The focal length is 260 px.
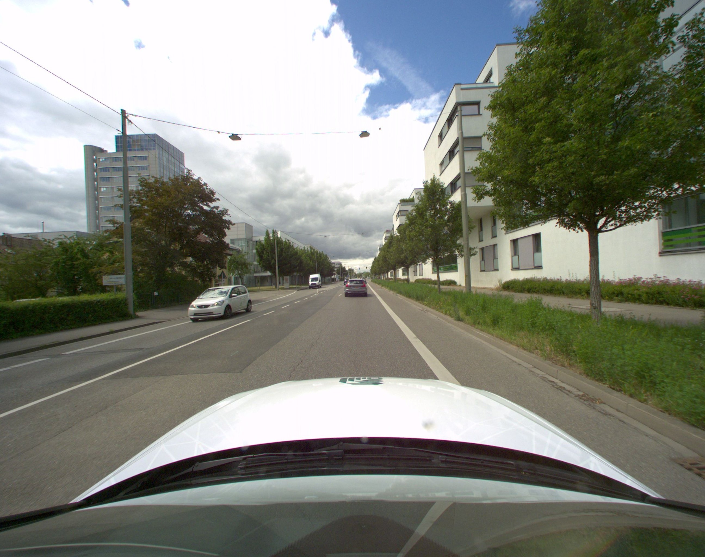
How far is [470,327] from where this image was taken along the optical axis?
23.2ft

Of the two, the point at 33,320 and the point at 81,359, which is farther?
the point at 33,320

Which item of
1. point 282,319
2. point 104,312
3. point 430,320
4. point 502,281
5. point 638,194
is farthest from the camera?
point 502,281

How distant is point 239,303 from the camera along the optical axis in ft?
42.4

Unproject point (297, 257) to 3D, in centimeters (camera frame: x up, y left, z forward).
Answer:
(412, 1253, 5542)

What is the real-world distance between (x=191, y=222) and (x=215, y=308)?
35.6 feet

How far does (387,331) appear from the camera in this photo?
734 centimetres

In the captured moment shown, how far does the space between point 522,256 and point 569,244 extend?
14.8ft

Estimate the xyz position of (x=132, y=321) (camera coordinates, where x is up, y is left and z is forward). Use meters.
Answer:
(-2.01, 10.37, 12.14)

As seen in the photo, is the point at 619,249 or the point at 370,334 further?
the point at 619,249

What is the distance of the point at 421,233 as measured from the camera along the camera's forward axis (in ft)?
51.4

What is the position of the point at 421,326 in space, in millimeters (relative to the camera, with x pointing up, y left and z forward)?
(-1487, -1926, 7987)

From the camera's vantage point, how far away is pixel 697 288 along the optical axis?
805cm

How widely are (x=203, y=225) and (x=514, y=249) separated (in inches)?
933

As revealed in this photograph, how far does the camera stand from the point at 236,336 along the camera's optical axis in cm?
737

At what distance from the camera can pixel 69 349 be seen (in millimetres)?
7229

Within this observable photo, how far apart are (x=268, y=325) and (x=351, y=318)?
2.91 metres

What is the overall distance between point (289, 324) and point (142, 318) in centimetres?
949

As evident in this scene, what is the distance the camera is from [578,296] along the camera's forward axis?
40.3 ft

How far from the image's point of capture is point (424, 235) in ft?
50.0

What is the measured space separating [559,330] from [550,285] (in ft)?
39.5

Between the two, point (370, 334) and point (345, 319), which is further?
point (345, 319)

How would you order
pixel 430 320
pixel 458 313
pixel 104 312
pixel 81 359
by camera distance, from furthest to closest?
pixel 104 312, pixel 430 320, pixel 458 313, pixel 81 359
